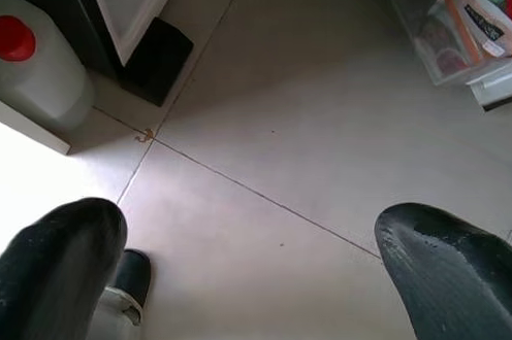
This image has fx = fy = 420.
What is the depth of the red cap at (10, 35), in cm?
39.3
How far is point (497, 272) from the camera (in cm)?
6.5
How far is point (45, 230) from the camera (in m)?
0.073
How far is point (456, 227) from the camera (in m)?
0.077
